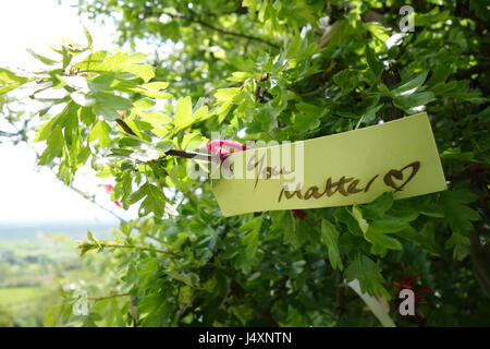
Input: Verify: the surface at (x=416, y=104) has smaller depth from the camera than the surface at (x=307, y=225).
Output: Yes
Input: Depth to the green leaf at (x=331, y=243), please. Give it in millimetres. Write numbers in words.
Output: Three hundred thirty-six millimetres
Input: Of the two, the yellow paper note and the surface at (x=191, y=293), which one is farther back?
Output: The surface at (x=191, y=293)
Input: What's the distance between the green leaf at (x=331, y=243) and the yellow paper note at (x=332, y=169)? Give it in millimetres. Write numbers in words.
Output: Forty-eight millimetres
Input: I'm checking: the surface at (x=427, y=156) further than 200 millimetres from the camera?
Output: Yes
